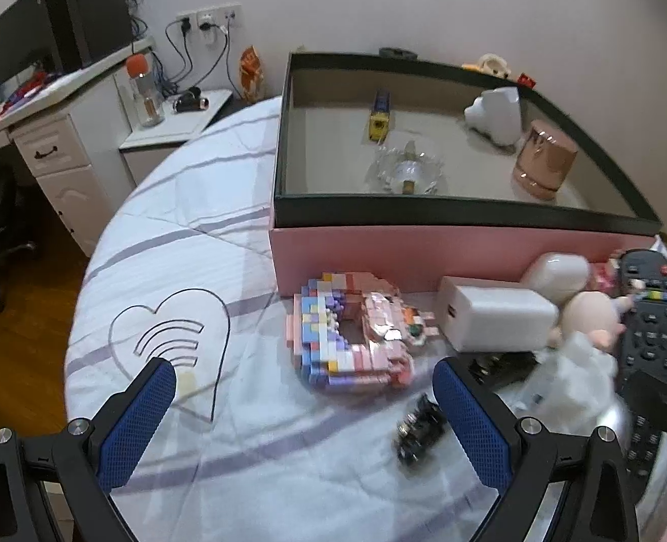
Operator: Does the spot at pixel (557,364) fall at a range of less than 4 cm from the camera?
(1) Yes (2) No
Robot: 2
